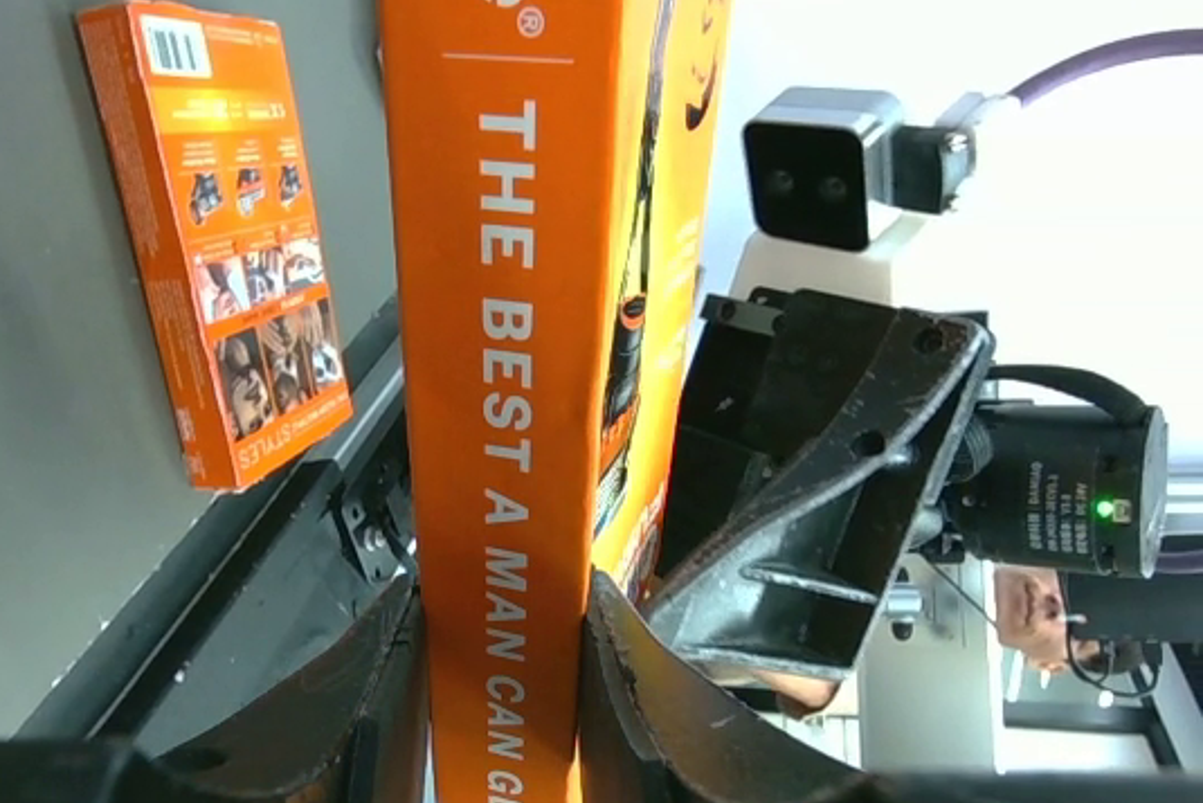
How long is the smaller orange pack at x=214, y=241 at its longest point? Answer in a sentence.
The longest visible dimension of the smaller orange pack at x=214, y=241 is 17.6 centimetres.
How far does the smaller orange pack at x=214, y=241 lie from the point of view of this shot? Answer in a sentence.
The distance from the camera to the smaller orange pack at x=214, y=241 is 32.8 centimetres.
